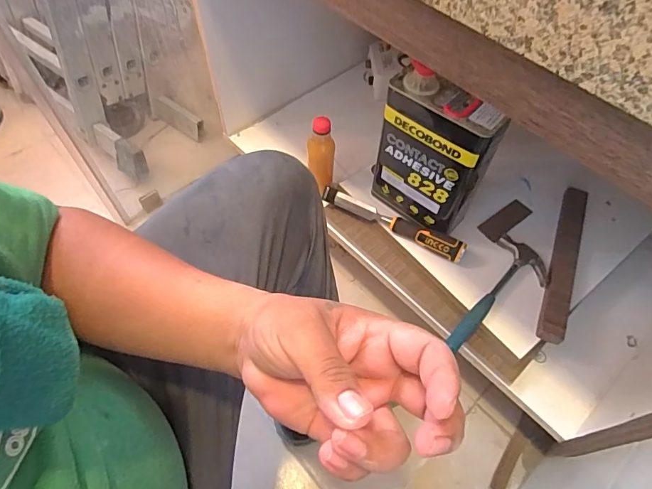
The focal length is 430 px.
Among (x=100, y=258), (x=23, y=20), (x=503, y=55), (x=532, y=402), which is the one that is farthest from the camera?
(x=23, y=20)

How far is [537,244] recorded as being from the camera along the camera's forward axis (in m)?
0.75

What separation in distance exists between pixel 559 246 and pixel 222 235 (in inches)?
23.48

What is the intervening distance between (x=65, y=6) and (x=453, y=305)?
3.193ft

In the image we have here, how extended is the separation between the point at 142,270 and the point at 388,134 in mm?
463

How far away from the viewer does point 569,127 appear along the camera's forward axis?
13.96 inches

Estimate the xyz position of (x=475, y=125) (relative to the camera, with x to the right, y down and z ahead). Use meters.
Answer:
(0.200, -0.160, 0.574)

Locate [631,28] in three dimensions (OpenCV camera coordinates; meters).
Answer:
(0.183, -0.129, 0.256)

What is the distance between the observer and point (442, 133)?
591mm

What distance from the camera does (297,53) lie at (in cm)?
116.7

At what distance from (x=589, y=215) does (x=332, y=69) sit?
0.74 metres

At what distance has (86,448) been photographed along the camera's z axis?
26.8 centimetres

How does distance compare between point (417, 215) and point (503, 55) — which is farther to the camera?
point (417, 215)

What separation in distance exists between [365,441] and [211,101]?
1248mm

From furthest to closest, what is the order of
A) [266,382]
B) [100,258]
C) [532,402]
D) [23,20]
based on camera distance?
[23,20]
[532,402]
[100,258]
[266,382]

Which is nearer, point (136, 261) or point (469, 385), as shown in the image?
point (136, 261)

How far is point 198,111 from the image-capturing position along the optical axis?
1296 millimetres

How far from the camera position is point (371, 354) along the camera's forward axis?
0.793 ft

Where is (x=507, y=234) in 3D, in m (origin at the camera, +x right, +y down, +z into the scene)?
(0.317, -0.018, 0.750)

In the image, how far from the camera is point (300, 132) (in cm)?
100.7

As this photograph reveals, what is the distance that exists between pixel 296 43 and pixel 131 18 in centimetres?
40.2

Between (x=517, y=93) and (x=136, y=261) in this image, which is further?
(x=517, y=93)

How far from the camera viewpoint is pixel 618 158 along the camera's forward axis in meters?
0.34
